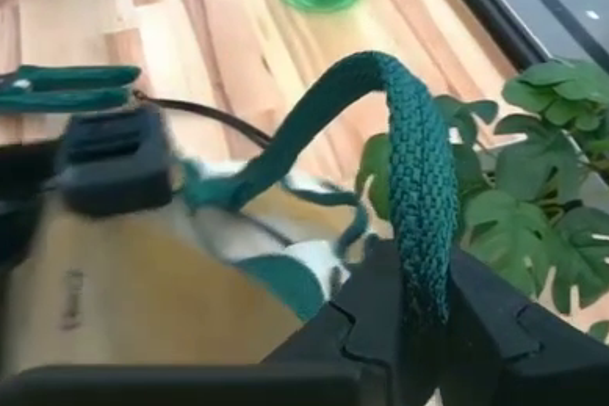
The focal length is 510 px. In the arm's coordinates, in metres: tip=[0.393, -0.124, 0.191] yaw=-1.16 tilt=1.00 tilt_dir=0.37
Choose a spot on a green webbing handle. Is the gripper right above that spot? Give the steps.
Green webbing handle: pixel (417, 264)
Going straight down, the gripper lands at: (418, 257)
Offset right in the image ~ -0.004 m
Offset up in the image ~ -0.011 m
Image right, in the arm's axes = (cos(yaw), sin(yaw)) = (cos(-1.16), sin(-1.16)) = (0.399, -0.917)
Image up, in the arm's axes = (-sin(yaw), cos(yaw)) = (0.917, 0.399)
Move = offset right * image right + offset up * image up = -0.004 * (0.399, -0.917) + (-0.011) * (0.917, 0.399) = (-0.012, -0.001) m
Target = tip + move = (0.393, -0.124) + (-0.012, -0.001) = (0.381, -0.125) m
Length of the move = sqrt((-0.012)**2 + (-0.001)**2) = 0.012 m
Lined up (within 0.02 m)? 0.012 < 0.02, so yes
